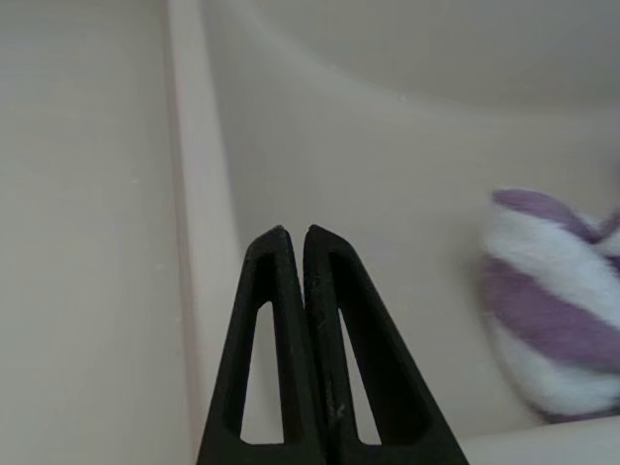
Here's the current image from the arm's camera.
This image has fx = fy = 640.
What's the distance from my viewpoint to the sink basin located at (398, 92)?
0.431m
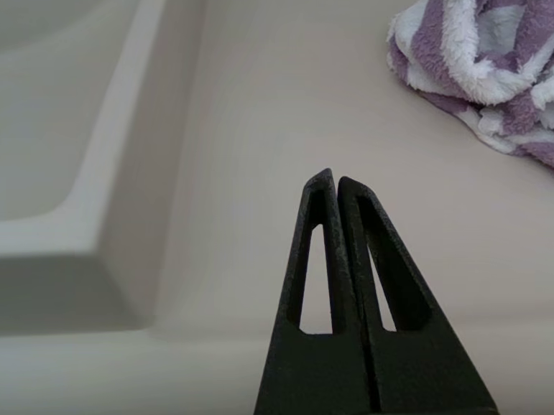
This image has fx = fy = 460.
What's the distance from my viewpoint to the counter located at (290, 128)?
0.267m
